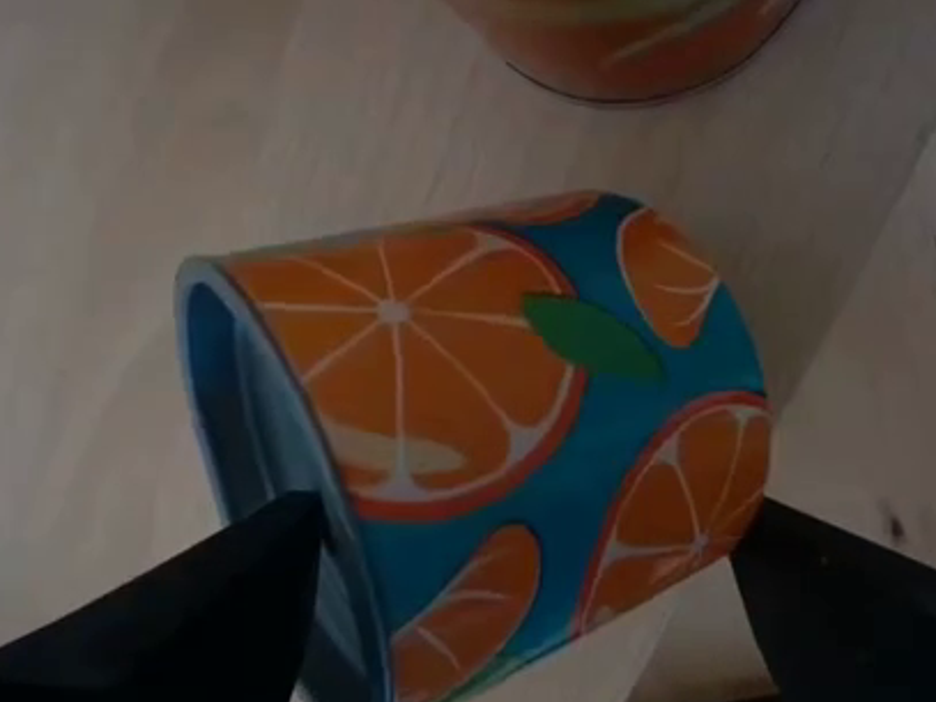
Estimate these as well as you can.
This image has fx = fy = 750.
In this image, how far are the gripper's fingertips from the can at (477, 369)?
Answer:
35 mm
